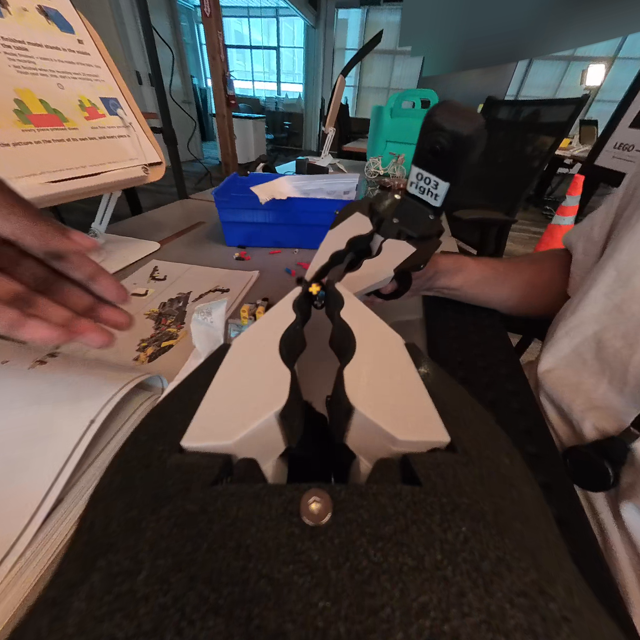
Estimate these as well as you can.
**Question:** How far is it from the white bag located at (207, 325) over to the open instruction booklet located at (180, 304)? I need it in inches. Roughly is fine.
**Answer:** About 7in.

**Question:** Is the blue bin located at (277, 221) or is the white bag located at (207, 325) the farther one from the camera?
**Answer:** The blue bin.

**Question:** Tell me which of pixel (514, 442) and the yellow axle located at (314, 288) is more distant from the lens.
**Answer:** Pixel (514, 442).

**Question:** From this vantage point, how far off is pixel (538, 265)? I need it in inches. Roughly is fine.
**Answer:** About 14in.

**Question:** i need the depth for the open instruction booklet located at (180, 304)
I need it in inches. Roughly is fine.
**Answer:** About 15in.

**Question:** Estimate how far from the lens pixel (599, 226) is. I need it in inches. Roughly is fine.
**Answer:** About 12in.

